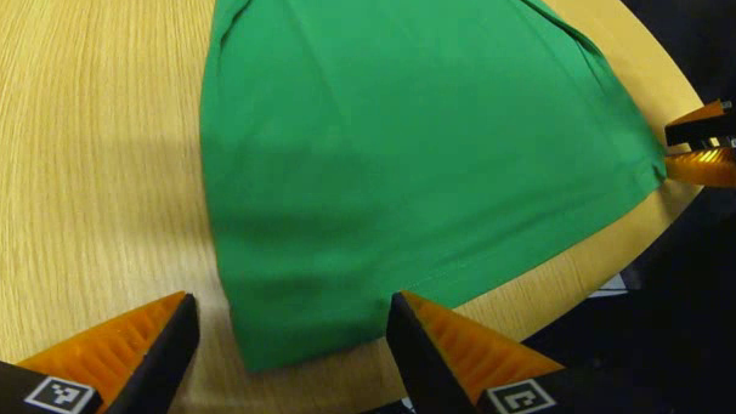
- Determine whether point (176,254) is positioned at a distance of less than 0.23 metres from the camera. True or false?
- True
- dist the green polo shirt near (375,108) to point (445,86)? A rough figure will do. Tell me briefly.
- I'd say 0.05 metres.
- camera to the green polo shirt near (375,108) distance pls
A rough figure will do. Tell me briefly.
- 0.20 metres, roughly.
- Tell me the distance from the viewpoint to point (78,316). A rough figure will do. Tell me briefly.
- The depth is 0.12 metres.
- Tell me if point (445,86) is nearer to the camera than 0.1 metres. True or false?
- False
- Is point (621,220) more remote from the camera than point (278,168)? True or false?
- True
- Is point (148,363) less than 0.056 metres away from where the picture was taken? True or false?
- False
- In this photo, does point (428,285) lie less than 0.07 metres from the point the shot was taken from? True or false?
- False
